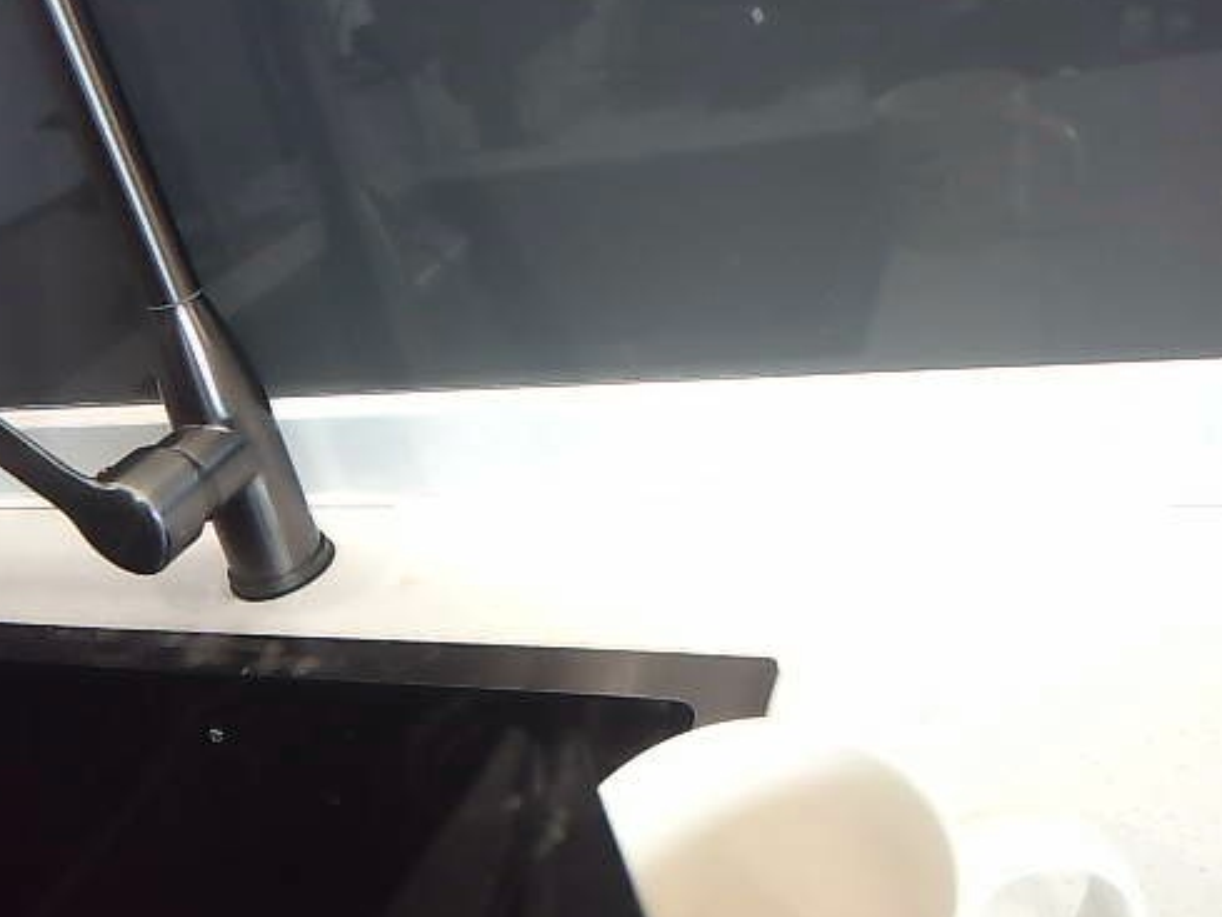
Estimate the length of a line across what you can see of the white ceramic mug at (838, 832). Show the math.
Real size ~ 10.1 cm
Edge pixels: (613, 832), (1093, 832)
Apparent size = 1093 - 613 = 480 px
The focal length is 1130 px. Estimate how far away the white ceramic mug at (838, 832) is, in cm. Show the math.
Depth = focal length * real size / apparent size = 1130 * 10.1 / 480 = 23.8 cm
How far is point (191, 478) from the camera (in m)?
0.472
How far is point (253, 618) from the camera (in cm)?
51.2
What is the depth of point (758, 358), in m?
0.491
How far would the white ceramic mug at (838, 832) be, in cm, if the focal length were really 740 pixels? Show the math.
Depth = focal length * real size / apparent size = 740 * 10.1 / 480 = 15.6 cm
